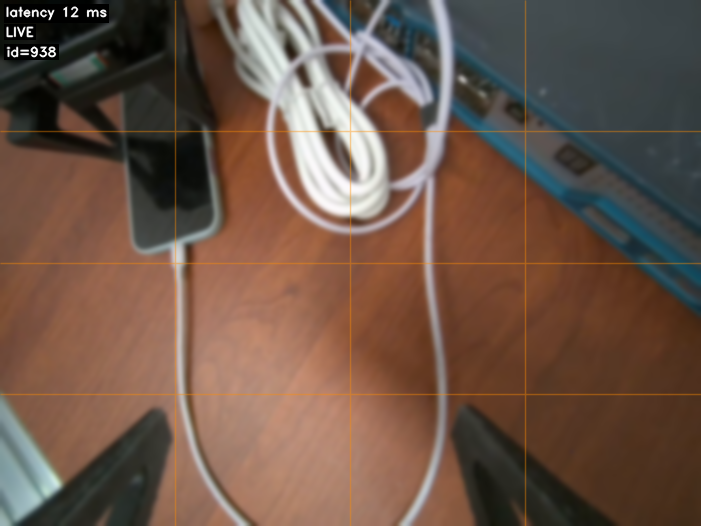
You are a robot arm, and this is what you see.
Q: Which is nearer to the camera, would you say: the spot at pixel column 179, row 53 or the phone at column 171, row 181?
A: spot at pixel column 179, row 53
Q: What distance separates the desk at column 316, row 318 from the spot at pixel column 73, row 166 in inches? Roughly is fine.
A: 10
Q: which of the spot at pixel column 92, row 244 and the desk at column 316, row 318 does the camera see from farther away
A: spot at pixel column 92, row 244
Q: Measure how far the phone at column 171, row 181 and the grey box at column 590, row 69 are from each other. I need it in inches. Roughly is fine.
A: 10
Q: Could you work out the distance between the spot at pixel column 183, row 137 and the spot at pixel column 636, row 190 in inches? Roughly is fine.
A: 11
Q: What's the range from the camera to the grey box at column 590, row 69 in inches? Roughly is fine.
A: 6
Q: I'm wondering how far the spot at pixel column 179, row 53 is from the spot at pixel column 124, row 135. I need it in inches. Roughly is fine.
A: 5
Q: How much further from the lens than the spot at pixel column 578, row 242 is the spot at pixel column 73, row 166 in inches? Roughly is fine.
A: 2
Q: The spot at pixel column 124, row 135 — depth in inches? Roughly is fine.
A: 9
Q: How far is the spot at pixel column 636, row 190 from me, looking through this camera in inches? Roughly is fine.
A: 6
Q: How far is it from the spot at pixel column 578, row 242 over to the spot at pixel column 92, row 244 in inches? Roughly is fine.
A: 14
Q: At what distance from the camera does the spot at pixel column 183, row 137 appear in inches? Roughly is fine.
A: 9
